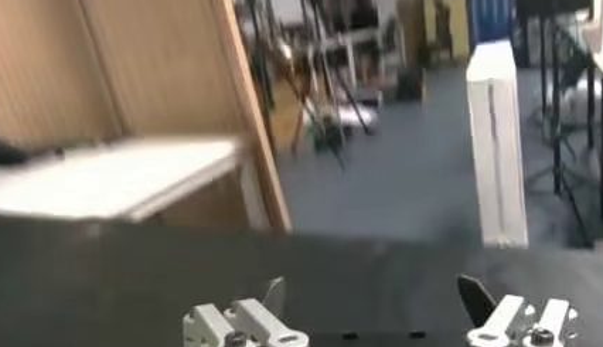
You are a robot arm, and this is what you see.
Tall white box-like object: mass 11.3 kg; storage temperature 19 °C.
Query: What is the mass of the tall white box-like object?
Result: The tall white box-like object has a mass of 11.3 kg.
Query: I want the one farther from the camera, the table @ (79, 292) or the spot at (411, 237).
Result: the spot at (411, 237)
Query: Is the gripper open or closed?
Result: Open
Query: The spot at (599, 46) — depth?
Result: ~1.57 m
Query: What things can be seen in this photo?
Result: Gripper fingers, a dark surface, a white tabletop, a wooden panel, a tall white box-like object, tripod-like stands, a floor
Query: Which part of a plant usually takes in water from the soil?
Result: The roots
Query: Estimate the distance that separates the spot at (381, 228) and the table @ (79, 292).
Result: ~1.96 m
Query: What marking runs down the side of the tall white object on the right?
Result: A thin dark vertical line
